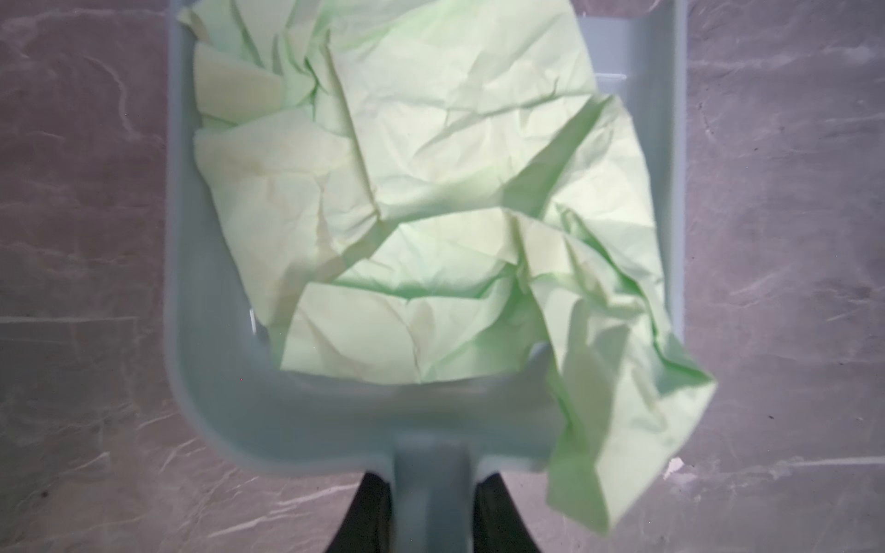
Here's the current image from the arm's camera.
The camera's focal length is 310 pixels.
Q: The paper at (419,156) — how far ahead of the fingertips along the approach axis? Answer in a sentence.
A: In the pointing direction, the distance still to close between the jaws and the paper at (419,156) is 23mm.
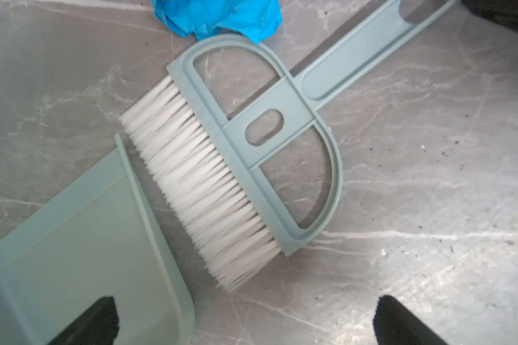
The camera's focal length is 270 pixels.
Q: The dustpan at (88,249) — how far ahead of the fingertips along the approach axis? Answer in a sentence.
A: In the pointing direction, the distance still to close between the jaws and the dustpan at (88,249) is 61mm.
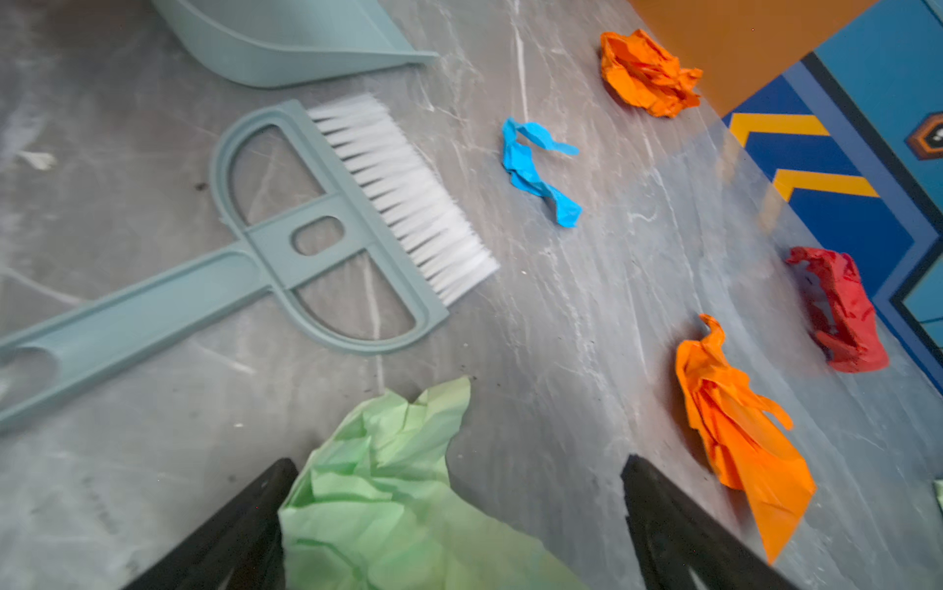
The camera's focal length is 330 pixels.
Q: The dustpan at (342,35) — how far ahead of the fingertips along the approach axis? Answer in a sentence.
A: In the pointing direction, the distance still to close between the jaws and the dustpan at (342,35) is 150mm.
